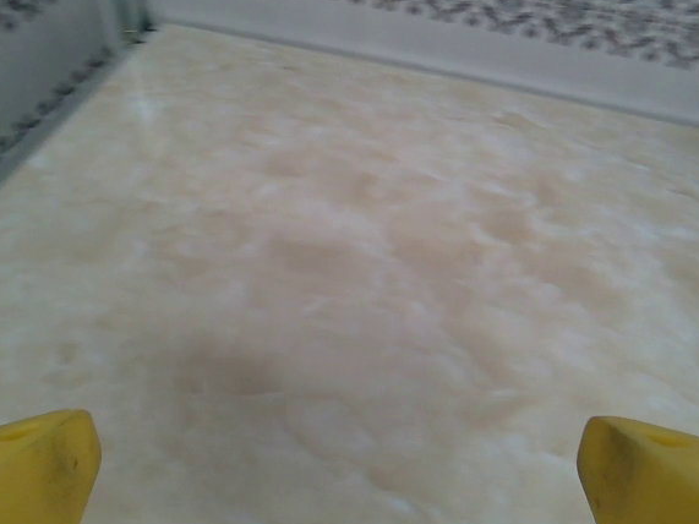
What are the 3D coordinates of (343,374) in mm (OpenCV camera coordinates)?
(-3, 61, 261)

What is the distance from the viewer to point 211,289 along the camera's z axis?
28.6cm

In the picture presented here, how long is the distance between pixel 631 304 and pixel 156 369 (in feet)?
0.97

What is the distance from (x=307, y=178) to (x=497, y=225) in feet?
0.47

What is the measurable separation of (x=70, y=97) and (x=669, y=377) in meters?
0.55

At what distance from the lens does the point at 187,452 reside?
8.83 inches

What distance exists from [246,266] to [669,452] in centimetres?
25.3

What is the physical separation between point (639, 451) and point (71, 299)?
28.0 cm

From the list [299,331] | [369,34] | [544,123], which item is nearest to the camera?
[299,331]

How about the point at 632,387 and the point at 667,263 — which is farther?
the point at 667,263

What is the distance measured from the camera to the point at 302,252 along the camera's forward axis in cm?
31.3

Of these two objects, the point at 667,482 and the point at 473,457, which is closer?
the point at 667,482

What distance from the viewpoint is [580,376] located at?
280mm

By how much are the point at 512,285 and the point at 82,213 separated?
11.29 inches

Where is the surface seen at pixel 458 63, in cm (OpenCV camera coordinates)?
(11.3, -20.7, 50.2)

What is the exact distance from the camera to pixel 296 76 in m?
0.45

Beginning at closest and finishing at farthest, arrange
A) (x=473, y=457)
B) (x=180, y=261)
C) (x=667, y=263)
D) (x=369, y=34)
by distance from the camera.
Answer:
(x=473, y=457), (x=180, y=261), (x=667, y=263), (x=369, y=34)

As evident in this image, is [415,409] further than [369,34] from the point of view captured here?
No

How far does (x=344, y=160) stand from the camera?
38.0 cm

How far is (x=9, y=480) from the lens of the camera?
2.74 inches

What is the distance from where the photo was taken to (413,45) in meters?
0.50

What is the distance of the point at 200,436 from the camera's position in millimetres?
230

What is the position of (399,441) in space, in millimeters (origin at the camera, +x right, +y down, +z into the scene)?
(25, 90, 241)
